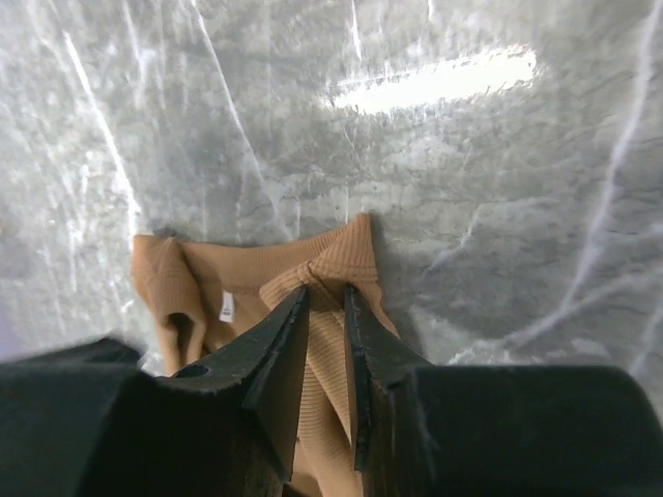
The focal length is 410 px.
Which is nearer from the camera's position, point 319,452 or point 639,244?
point 639,244

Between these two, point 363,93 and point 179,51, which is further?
point 179,51

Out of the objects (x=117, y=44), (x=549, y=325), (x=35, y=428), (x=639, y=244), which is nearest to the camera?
(x=35, y=428)

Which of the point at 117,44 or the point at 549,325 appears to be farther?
the point at 117,44

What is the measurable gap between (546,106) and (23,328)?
657mm

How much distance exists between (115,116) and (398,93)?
171 mm

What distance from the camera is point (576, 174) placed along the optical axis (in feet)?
0.341

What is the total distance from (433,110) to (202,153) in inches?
4.49

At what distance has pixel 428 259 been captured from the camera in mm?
139

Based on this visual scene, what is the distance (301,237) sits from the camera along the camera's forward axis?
170 mm

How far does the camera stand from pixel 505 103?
0.108 meters

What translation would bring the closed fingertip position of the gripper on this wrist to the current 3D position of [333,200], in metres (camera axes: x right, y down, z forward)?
(0.003, -0.036, 0.004)

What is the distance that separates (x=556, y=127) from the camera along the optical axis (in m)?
0.103

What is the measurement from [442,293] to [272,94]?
0.313 feet

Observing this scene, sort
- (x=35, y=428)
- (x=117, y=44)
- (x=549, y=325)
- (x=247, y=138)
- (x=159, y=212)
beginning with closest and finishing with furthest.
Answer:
(x=35, y=428), (x=549, y=325), (x=247, y=138), (x=117, y=44), (x=159, y=212)

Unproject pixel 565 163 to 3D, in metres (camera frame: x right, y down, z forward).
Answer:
(0.058, -0.022, 0.105)

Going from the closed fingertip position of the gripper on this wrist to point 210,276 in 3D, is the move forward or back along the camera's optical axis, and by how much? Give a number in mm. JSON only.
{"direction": "forward", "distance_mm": 60}

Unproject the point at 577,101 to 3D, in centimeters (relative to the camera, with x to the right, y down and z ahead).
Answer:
(5.8, -3.5, 9.8)

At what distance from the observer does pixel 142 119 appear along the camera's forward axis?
0.206 m

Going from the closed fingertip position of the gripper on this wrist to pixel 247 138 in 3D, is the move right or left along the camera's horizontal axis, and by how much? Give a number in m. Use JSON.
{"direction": "left", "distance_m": 0.033}

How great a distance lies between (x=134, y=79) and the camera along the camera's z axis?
0.198 m

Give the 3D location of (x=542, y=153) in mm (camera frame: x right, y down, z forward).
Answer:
(53, -25, 107)

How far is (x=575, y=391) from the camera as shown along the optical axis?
0.032 meters

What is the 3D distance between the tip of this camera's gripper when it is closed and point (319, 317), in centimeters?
1.8

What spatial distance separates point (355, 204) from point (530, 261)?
0.061 metres

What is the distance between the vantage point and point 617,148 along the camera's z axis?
0.097 metres

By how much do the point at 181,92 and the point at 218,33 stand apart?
0.036 meters
